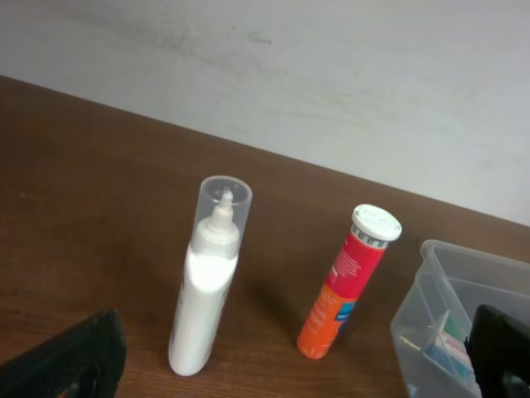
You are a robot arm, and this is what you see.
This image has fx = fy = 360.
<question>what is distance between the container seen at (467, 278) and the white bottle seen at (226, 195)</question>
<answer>24.3 cm.</answer>
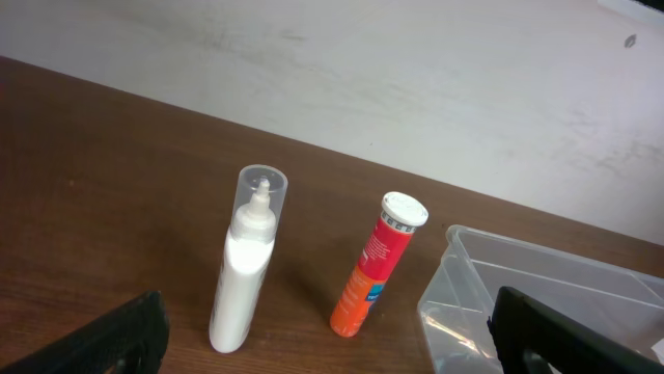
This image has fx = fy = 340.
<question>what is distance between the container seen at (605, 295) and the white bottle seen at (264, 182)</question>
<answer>38.9 cm.</answer>
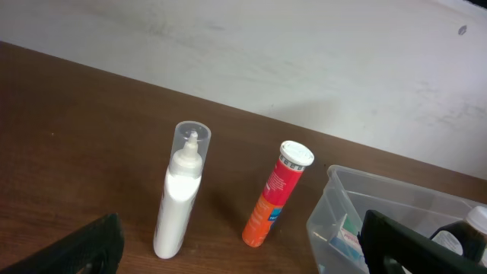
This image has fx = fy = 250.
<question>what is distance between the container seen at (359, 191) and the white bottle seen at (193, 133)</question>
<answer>24.4 cm.</answer>
